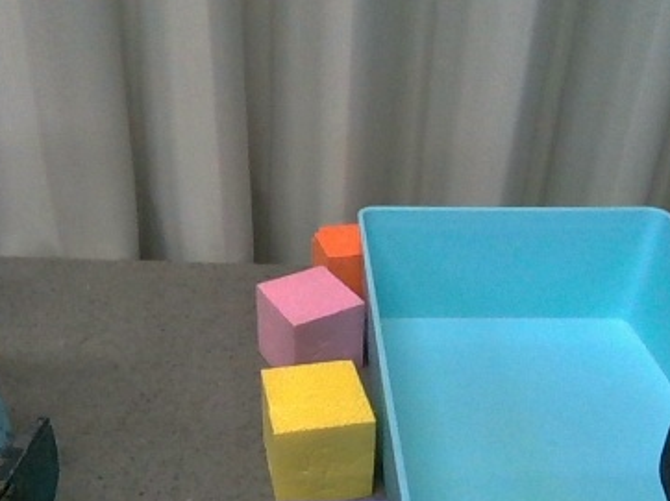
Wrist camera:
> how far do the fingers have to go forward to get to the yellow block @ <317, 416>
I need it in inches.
9.9
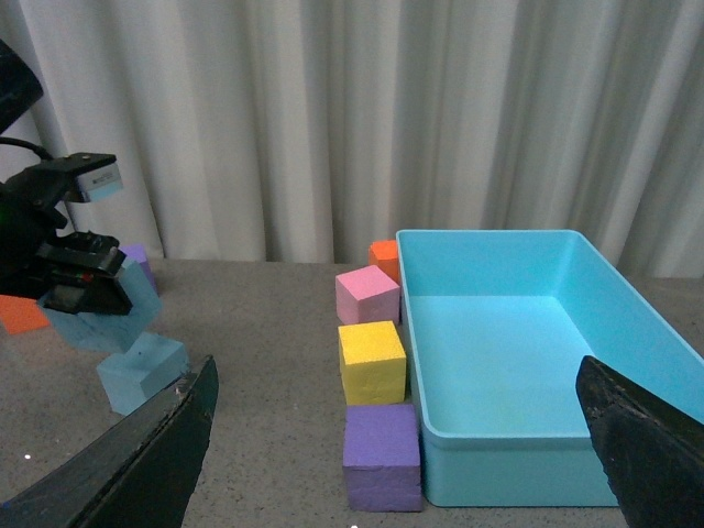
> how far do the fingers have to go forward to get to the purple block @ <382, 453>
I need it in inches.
5.7
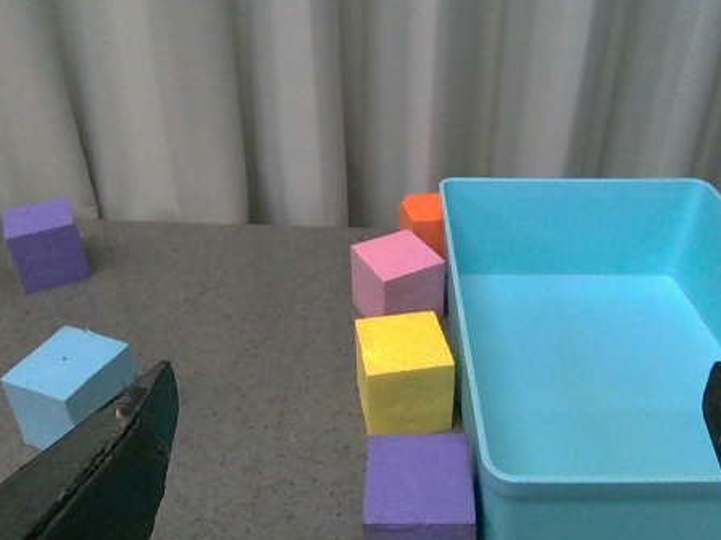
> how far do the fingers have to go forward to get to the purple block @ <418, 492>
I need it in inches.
6.0
